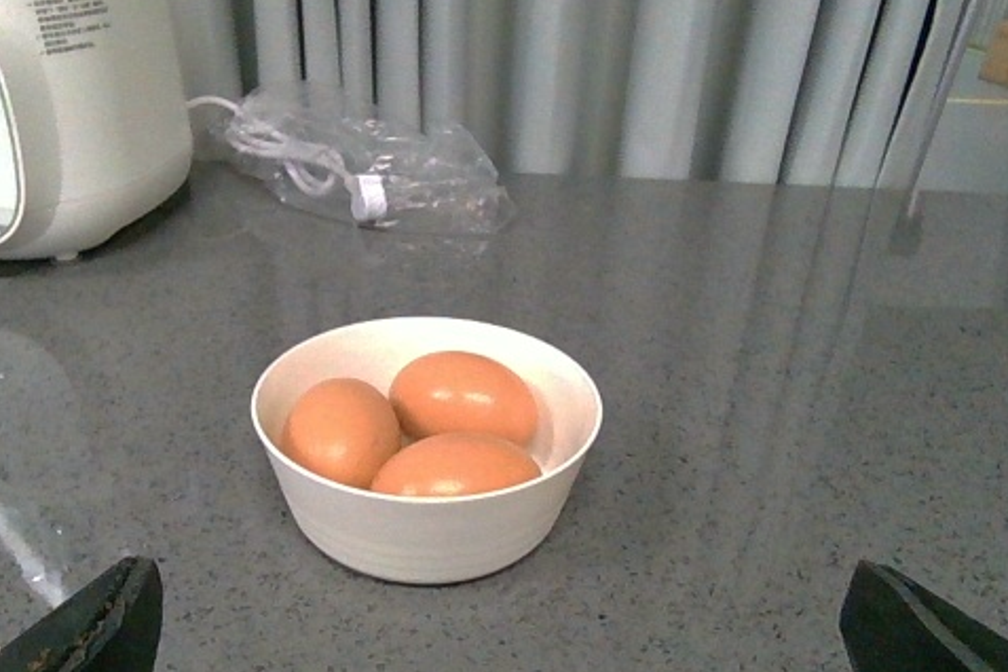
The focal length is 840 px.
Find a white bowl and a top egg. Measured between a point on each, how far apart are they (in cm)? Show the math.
White bowl: pixel (425, 539), depth ≈ 25.0 cm
Top egg: pixel (449, 392), depth ≈ 30.9 cm
Gap across the image ≈ 4.5 cm
Depth gap = 30.9 − 25.0 = 5.9 cm
Distance = √(gap across the image² + depth gap²) = √(4.5² + 5.9²) = 7.4 cm
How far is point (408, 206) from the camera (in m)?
0.561
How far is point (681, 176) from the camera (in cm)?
69.1
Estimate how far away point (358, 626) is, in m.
0.259
